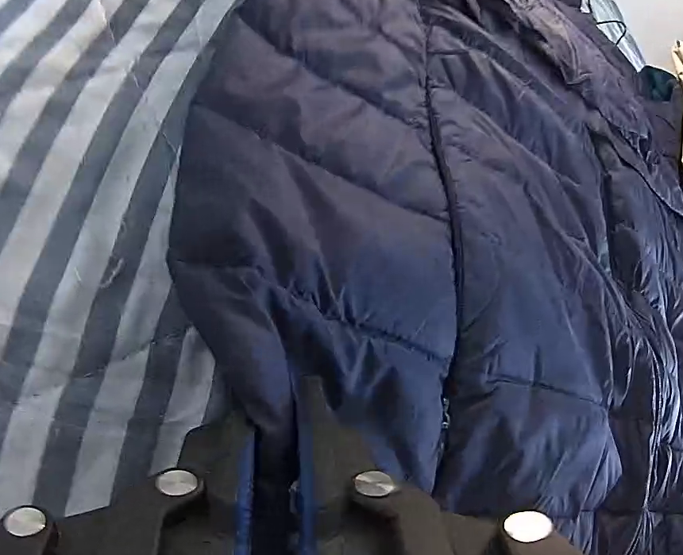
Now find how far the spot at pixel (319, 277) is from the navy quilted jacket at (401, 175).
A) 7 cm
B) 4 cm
A)

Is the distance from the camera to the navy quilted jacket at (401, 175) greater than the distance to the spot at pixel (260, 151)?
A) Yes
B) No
A)

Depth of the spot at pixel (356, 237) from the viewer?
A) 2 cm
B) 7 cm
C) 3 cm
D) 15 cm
D)

